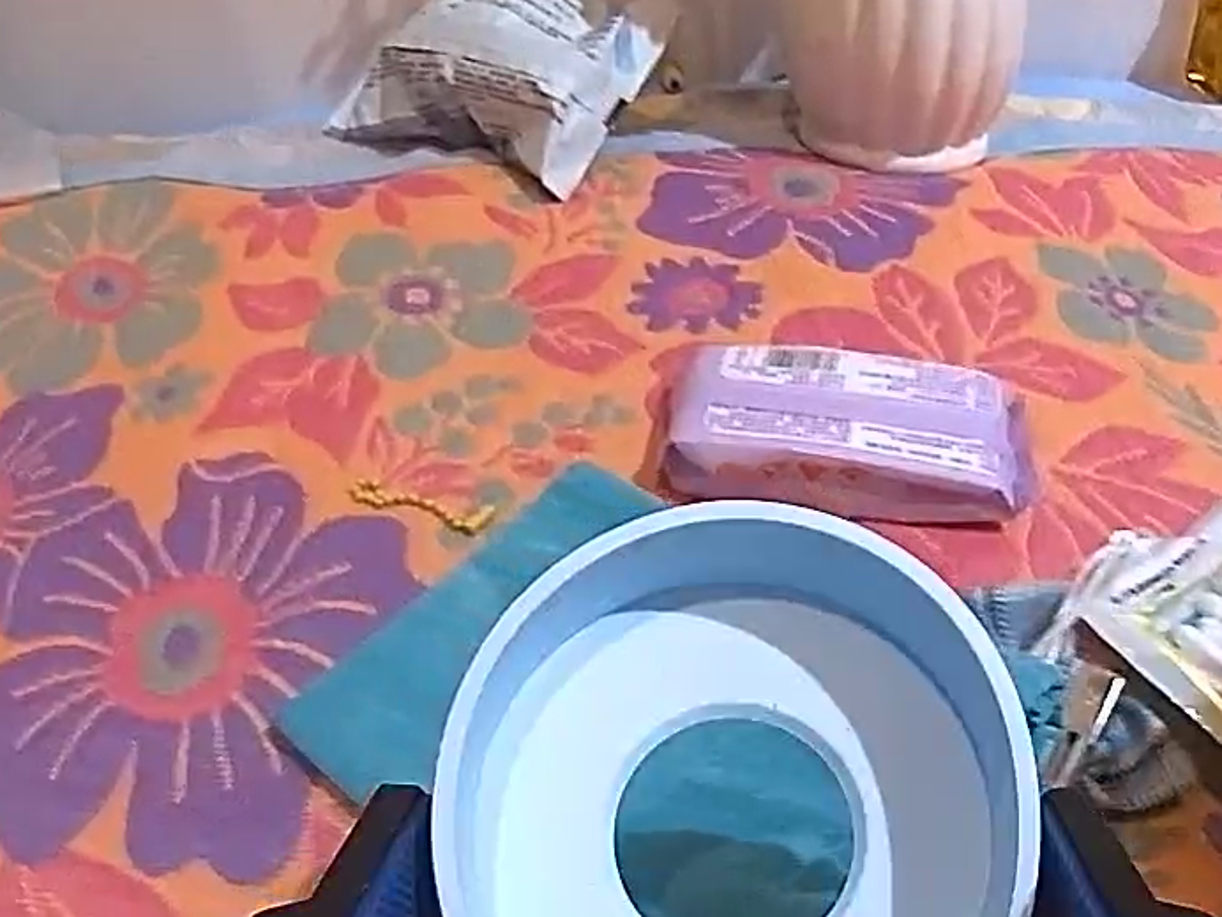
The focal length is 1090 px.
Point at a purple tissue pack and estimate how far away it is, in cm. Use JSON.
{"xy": [844, 431], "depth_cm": 24.5}
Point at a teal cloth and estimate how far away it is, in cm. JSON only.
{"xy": [421, 652], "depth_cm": 21.0}
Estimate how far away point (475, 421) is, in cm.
27.2
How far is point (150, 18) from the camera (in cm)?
38.6
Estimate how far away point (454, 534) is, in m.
0.24
